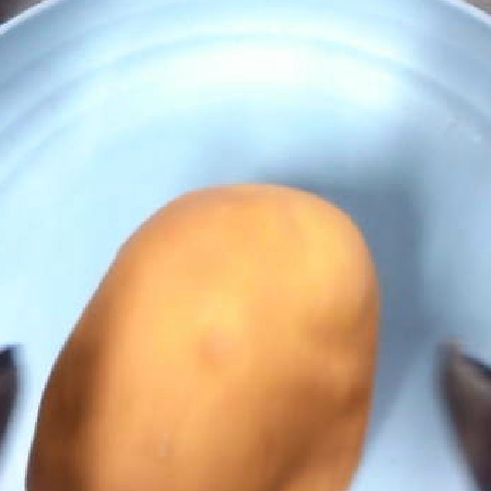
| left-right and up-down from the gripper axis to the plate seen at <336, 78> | right: 3 cm; up: 5 cm |
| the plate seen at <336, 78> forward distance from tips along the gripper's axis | 5 cm |
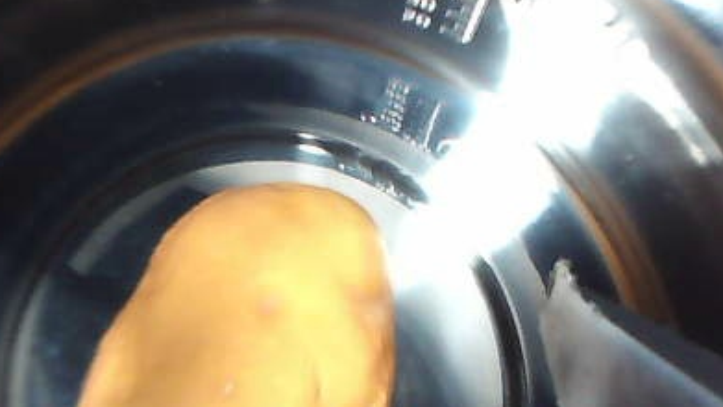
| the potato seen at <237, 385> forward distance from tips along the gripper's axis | 1 cm |
